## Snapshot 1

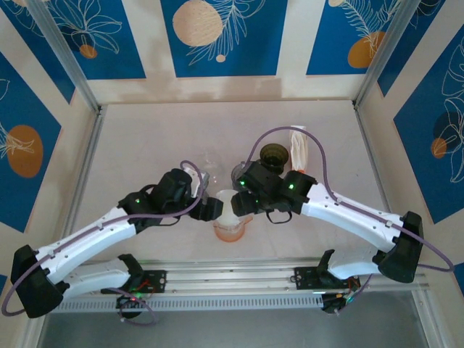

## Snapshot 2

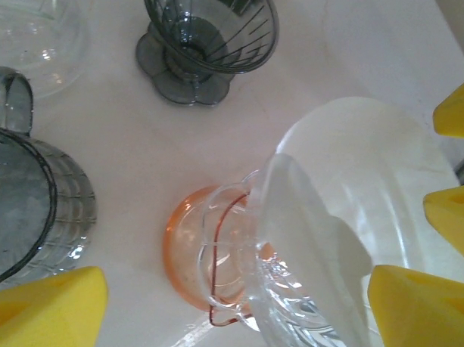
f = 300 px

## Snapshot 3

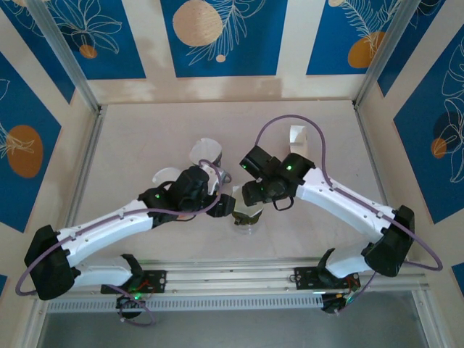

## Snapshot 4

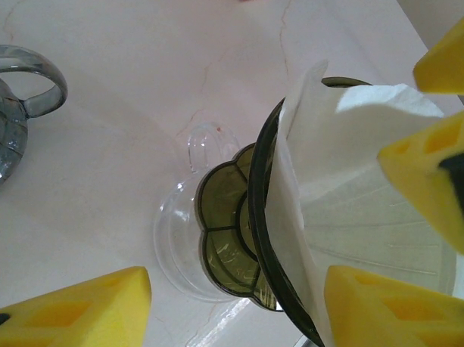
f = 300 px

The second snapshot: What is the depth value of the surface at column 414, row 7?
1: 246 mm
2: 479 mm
2

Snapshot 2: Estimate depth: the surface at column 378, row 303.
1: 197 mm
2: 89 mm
2

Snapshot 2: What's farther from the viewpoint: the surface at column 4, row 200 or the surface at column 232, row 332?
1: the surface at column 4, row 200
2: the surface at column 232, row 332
2

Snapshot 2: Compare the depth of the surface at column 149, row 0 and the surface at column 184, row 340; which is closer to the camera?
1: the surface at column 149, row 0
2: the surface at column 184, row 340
1

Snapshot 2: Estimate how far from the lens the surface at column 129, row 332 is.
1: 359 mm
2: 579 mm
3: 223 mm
3

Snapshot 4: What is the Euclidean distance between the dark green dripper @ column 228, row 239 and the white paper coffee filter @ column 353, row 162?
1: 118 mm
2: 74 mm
2

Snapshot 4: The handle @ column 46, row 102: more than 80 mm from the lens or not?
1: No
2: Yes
2

